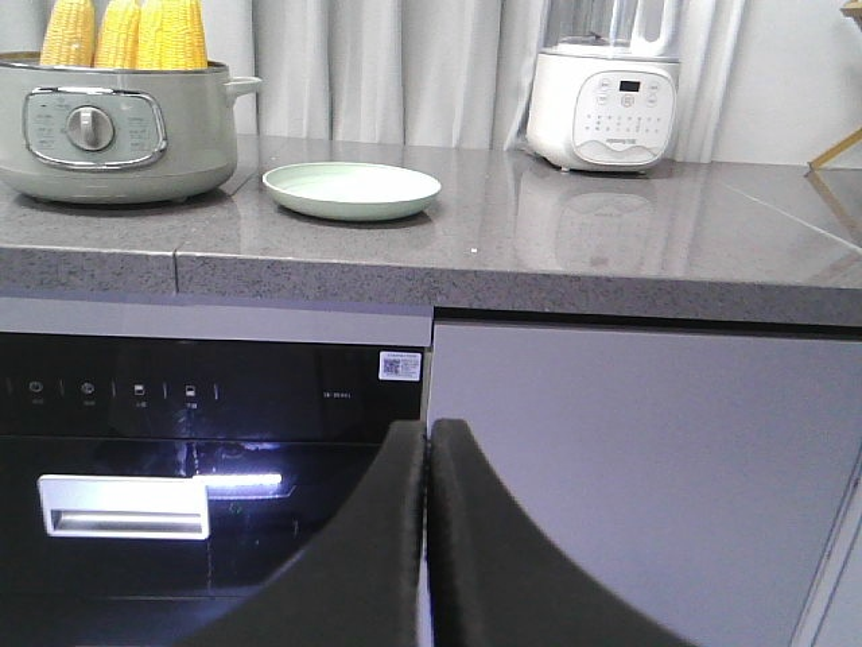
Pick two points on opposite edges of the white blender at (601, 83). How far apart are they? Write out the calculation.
True size ≈ 20.7 cm
Edge pixels: (535, 80), (675, 87)
Apparent size = √((675 - 535)² + (87 - 80)²) = 140 px
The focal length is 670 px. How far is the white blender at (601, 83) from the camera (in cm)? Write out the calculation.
Distance from the camera = focal length · true size / apparent size = 670 · 20.7 / 140 = 99.1 cm
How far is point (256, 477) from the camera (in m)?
0.689
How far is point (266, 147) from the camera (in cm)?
106.1
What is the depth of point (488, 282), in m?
0.602
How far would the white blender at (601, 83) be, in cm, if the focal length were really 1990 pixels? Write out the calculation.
Distance from the camera = focal length · true size / apparent size = 1990 · 20.7 / 140 = 294.2 cm
